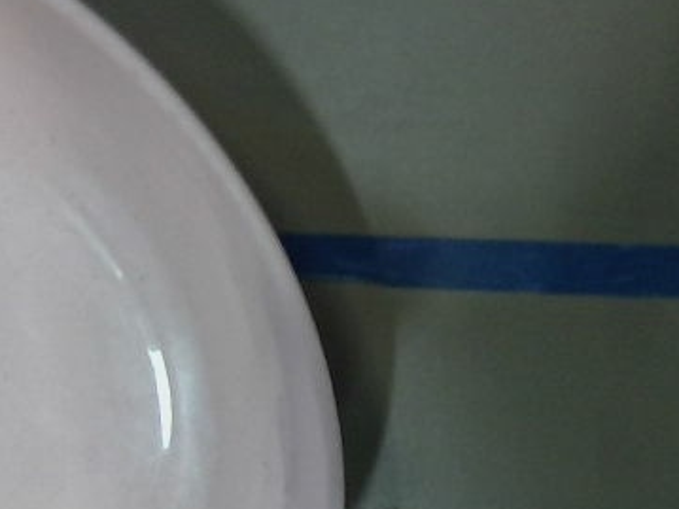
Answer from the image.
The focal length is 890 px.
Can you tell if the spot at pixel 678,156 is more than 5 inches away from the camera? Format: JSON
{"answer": true}
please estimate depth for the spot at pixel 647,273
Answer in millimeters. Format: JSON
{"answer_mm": 165}
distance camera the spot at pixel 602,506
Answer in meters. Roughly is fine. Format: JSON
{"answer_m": 0.18}
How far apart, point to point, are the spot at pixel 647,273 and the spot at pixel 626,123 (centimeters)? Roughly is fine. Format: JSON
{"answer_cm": 3}
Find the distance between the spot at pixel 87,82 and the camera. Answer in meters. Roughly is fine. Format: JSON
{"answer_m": 0.16}
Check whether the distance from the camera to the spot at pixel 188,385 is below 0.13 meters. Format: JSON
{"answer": false}
